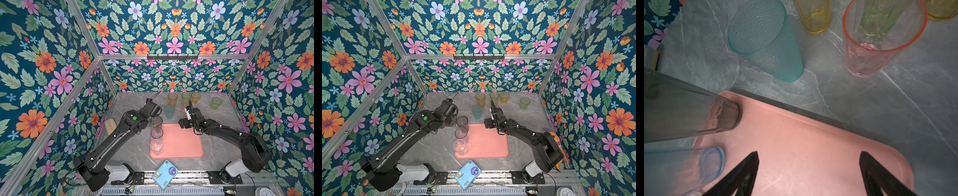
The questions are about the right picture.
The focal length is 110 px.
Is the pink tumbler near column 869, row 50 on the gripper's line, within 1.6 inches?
No
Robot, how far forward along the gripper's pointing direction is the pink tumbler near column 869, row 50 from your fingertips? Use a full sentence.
The forward offset of the pink tumbler near column 869, row 50 from the gripper's fingertips along the tool axis is 6.2 centimetres.
